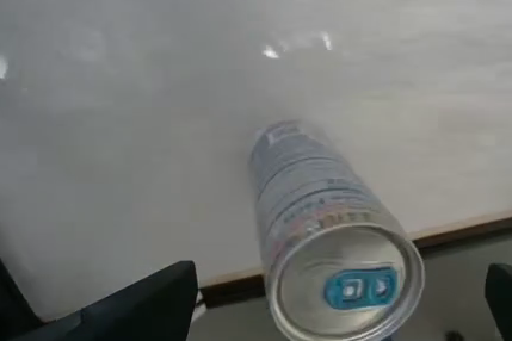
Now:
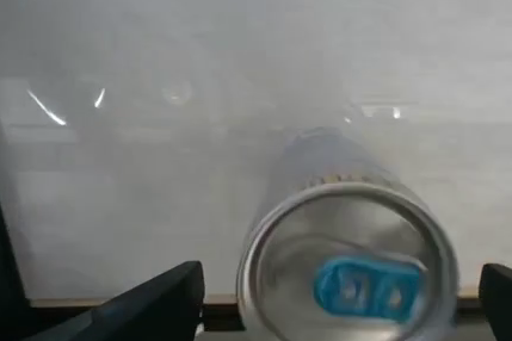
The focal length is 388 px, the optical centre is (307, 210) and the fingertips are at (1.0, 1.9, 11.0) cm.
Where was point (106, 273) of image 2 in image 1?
[108, 278]
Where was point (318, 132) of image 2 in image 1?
[282, 131]
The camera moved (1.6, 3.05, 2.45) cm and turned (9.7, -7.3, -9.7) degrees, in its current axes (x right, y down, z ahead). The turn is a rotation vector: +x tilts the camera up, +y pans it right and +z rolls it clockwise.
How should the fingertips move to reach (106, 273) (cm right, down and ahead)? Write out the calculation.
Match in image 1: (108, 278)
Lens distortion: small
Corrected for the turn = (108, 278) rotated by (-9.7, 7.3, 9.7) degrees = (147, 312)
Shift in x = 147 − 106 = 41 px
Pixels from centre = 147 − 307 = -160 px
Depth = (focal length × move right − pixels from centre × move ahead) / shift = (388 × 1.6 − (-160) × 2.45) / 41 = (620.8 − (-392)) / 41 = 1012.8 / 41 = 24.7 cm
Right of the camera ≈ -13.0 cm
Down from the camera ≈ 4.0 cm
From the fingertips = (right, down, depth) − fingertips = (-13.0, 4.0, 24.7) − (1.0, 1.9, 11.0) = (-14.0, 2.1, 13.7) cm
Between the fingers? no
